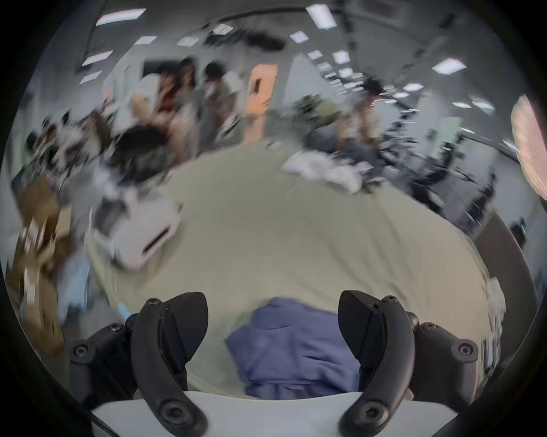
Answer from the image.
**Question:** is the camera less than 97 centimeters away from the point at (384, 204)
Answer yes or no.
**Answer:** Yes

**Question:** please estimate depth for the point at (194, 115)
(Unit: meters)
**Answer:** 1.271

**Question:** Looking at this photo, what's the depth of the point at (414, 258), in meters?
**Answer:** 0.386

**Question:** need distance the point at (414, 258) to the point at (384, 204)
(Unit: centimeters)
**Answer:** 31.1

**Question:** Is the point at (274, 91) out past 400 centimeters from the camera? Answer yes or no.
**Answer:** Yes

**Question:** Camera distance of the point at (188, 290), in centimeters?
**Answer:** 24.2

